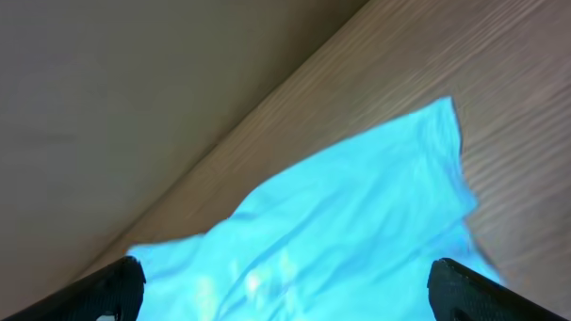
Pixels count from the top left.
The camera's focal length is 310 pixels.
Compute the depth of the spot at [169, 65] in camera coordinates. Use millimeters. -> 380 mm
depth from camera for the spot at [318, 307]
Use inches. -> 16.8 in
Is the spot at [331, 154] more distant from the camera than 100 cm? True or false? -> false
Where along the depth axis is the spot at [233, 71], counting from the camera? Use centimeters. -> 44.8 cm
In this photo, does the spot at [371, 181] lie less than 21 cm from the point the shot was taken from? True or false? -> false
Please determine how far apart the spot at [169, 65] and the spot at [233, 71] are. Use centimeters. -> 9.7 cm
